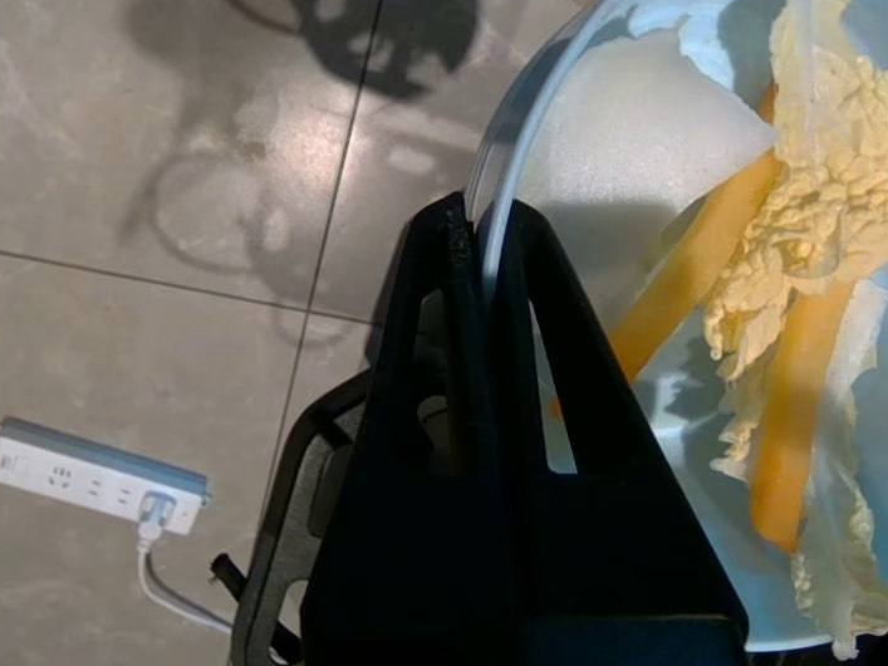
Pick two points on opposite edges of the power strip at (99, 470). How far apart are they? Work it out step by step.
True size ≈ 6.5 cm
Endpoints: (89, 507), (107, 446)
Apparent size = √((107 − 89)² + (507 − 446)²) = 64 px
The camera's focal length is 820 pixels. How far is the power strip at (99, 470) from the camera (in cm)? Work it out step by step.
Depth = focal length × true size / apparent size = 820 × 6.5 / 64 = 83.3 cm
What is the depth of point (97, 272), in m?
0.781
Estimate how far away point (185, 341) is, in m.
0.818
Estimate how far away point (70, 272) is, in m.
0.779
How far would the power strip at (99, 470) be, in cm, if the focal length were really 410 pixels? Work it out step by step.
Depth = focal length × true size / apparent size = 410 × 6.5 / 64 = 41.6 cm
